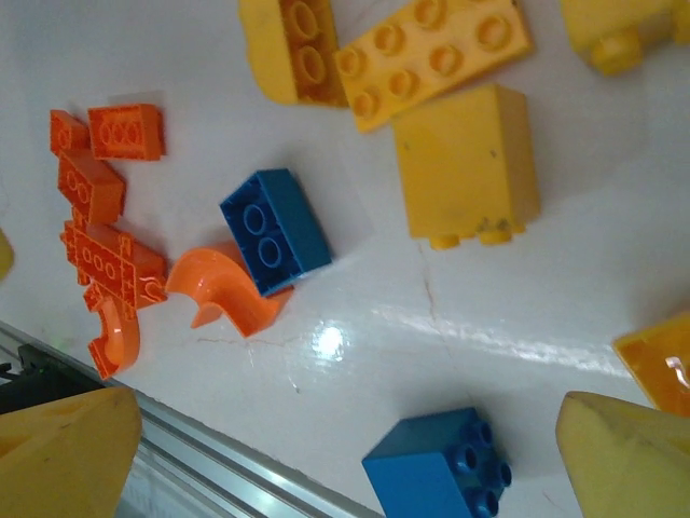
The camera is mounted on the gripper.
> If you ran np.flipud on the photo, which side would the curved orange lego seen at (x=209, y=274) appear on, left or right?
left
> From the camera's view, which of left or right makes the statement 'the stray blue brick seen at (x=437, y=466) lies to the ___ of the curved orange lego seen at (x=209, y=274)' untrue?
left
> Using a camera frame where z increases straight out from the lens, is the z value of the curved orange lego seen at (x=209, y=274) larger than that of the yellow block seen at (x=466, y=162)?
yes
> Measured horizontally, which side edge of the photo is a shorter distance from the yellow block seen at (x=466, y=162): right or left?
right
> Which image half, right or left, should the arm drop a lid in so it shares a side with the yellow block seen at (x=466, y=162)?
right
